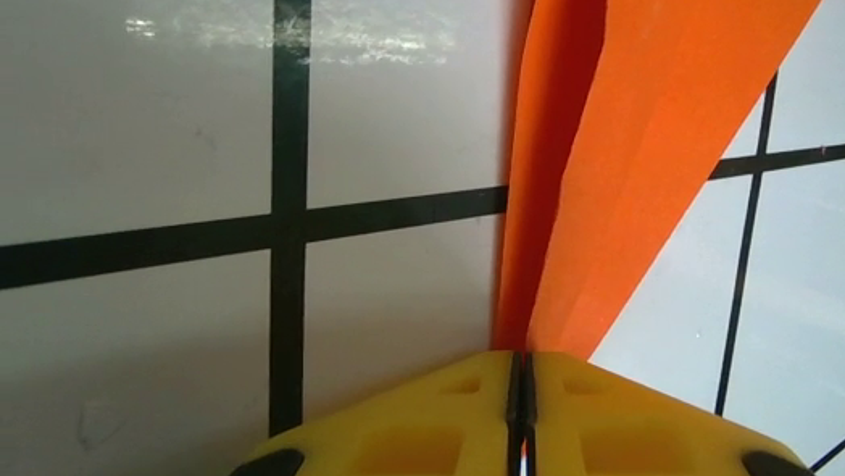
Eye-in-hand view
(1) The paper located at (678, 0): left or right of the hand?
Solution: Right
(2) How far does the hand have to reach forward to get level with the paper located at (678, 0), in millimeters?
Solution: Roughly 34 millimeters
